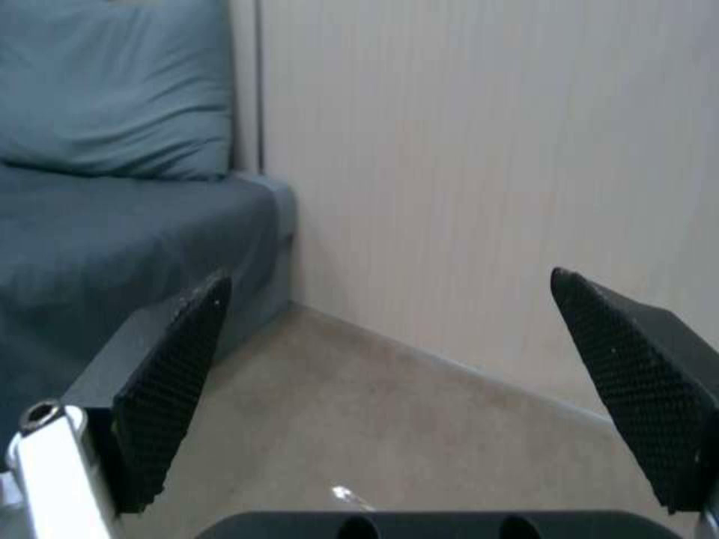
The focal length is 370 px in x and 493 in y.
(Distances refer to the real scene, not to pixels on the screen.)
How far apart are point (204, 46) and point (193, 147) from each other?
0.683ft

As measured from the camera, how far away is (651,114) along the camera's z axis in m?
0.650

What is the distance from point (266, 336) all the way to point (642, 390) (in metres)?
0.963

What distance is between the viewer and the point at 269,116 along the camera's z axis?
1006 millimetres

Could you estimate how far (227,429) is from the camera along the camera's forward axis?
0.718 m

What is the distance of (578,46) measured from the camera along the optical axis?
26.30 inches

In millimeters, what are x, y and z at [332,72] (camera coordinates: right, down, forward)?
(-63, -355, 892)

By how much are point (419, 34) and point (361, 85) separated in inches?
6.28

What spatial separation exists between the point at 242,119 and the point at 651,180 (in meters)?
0.968

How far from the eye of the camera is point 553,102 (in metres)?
0.710

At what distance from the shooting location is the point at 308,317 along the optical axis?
1.085m

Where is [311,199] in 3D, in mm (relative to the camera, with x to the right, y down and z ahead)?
(-130, -139, 1019)

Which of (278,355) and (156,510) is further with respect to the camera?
(278,355)

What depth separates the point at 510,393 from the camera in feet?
2.887

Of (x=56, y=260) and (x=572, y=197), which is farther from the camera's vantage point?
(x=572, y=197)

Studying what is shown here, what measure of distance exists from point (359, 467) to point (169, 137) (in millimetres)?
734

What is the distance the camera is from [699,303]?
693mm

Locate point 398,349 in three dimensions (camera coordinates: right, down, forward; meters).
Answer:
(0.108, 0.170, 0.986)

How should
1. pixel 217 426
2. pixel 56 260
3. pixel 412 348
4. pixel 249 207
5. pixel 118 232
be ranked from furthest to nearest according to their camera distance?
1. pixel 412 348
2. pixel 249 207
3. pixel 217 426
4. pixel 118 232
5. pixel 56 260

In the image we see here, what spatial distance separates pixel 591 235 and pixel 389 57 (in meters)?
0.518

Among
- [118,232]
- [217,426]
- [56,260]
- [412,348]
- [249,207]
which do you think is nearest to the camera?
[56,260]

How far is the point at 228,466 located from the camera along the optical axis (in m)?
0.647

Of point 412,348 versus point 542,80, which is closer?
point 542,80
